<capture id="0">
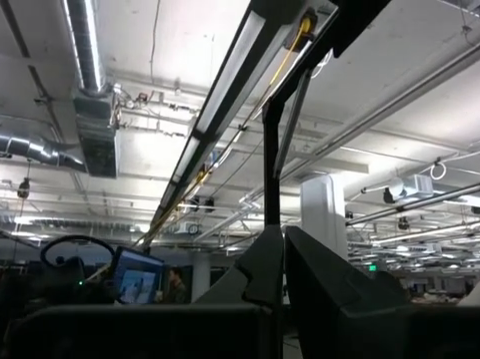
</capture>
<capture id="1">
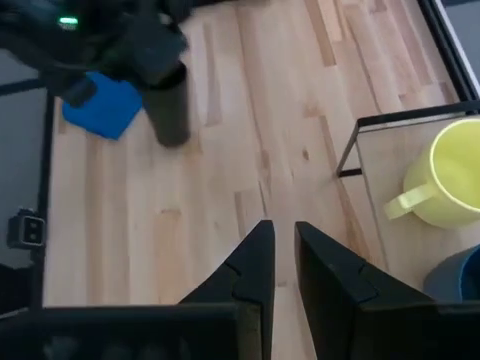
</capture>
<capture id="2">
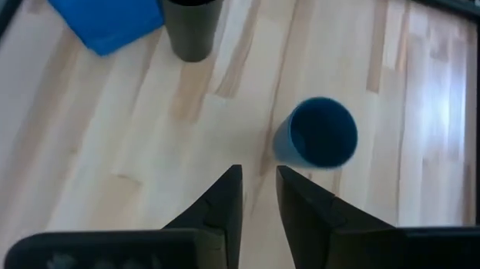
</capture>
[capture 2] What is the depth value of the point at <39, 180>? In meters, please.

0.30 m

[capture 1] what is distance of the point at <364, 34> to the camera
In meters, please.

0.60 m

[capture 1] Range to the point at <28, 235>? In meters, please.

0.52 m

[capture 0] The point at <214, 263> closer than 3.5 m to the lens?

nope

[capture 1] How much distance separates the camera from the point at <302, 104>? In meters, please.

0.57 m

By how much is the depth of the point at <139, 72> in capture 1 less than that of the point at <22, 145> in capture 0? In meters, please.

3.18 m

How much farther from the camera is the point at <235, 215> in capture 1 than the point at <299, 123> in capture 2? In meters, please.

0.18 m

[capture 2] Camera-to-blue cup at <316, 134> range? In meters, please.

0.34 m

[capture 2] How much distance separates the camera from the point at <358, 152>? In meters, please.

0.38 m

